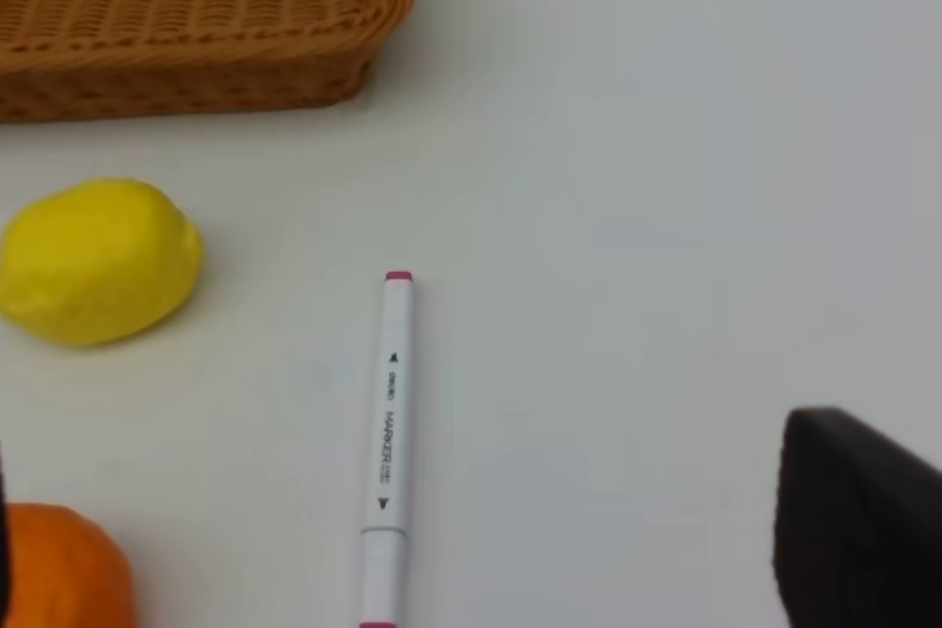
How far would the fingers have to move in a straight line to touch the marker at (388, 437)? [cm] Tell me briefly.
Measured at the fingertips, my distance to the marker at (388, 437) is 30 centimetres.
